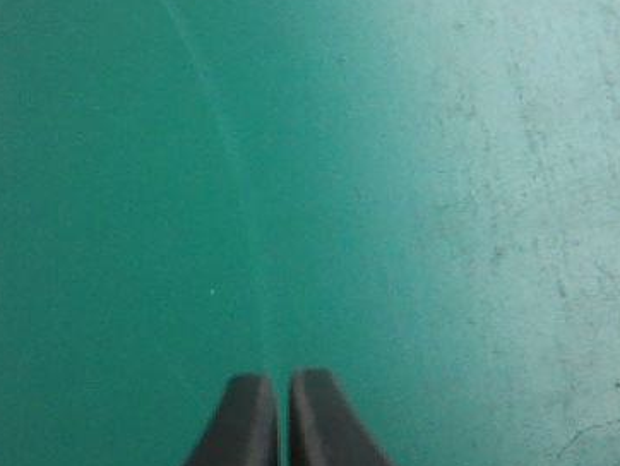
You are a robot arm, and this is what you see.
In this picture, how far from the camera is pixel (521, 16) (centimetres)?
46.3
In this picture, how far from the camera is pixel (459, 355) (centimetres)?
41.5
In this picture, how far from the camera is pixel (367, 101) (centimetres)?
46.9
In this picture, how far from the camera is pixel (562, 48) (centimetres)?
45.2
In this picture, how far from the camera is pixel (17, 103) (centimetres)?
52.8
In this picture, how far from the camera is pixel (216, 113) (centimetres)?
49.0
